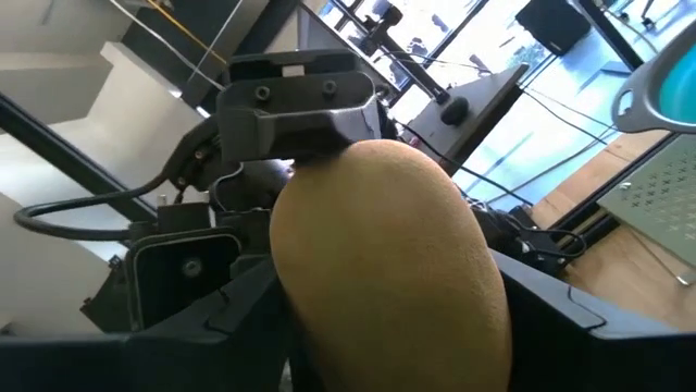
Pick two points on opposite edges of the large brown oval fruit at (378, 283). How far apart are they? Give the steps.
Actual size ≈ 4.5 cm
Edge pixels: (296, 314), (486, 245)
Size in the image = √((486 − 296)² + (314 − 245)²) = 202 px
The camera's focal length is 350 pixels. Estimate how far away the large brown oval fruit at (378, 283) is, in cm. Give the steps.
Depth = focal length × actual size ÷ size in the image = 350 × 4.5 ÷ 202 = 7.8 cm
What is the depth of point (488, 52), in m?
3.36
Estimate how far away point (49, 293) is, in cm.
239.0
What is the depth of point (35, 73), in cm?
242.4
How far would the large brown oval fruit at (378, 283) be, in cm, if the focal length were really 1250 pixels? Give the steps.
Depth = focal length × actual size ÷ size in the image = 1250 × 4.5 ÷ 202 = 27.8 cm
